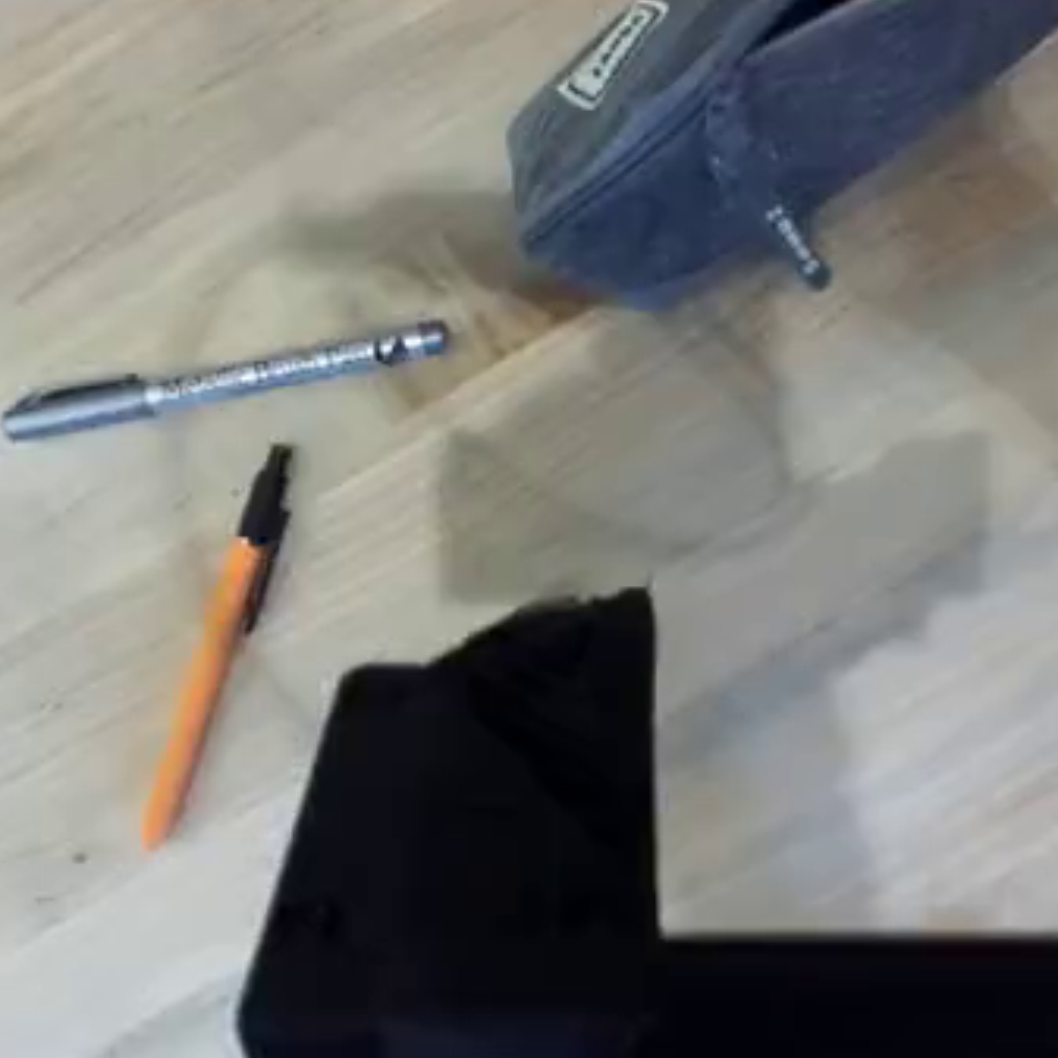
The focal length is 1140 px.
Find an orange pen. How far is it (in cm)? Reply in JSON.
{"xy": [262, 535], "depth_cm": 37.8}
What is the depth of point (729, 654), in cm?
41.2
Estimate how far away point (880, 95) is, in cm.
33.3
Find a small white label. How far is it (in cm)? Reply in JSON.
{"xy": [588, 83], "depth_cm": 33.3}
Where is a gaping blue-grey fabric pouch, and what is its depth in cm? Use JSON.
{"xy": [777, 67], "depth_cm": 29.8}
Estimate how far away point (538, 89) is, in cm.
37.4
